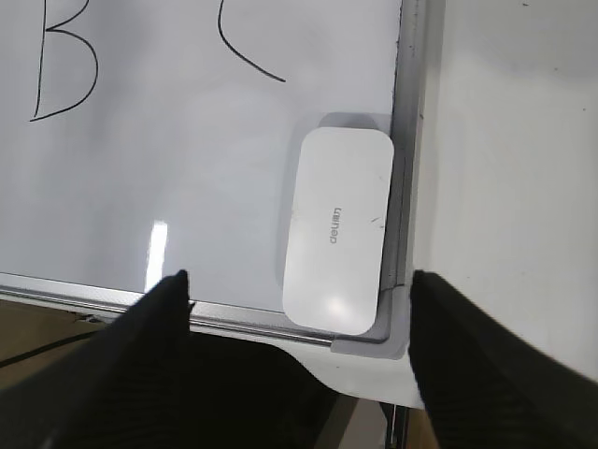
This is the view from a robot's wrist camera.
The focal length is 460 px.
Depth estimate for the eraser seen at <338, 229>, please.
29.6 centimetres
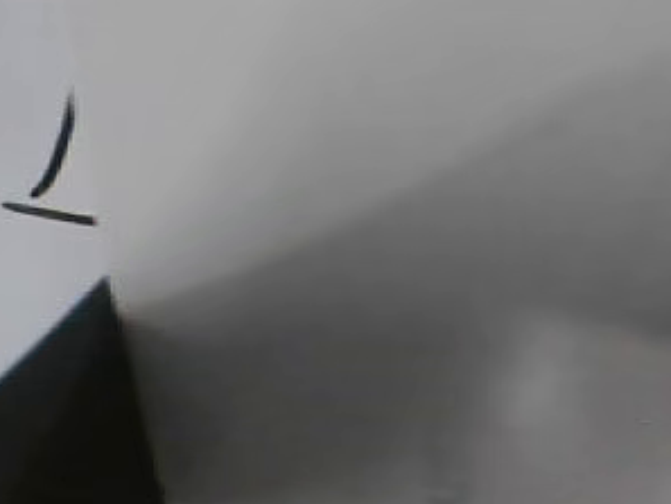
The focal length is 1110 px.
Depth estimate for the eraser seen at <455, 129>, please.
8.8 centimetres
